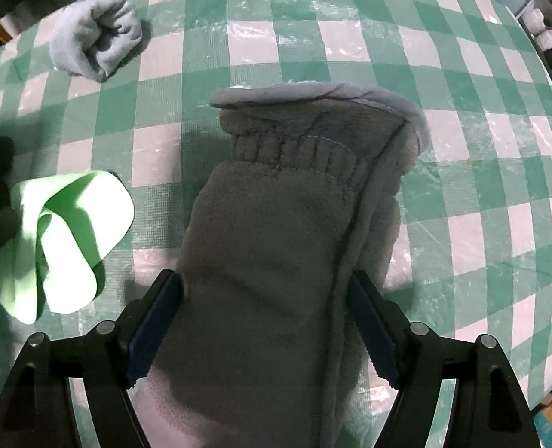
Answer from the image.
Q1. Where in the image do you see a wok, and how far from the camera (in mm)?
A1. Not in the image.

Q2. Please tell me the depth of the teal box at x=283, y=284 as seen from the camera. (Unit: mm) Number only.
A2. Teal box not found.

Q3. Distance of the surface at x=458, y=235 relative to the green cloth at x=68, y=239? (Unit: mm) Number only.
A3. 224

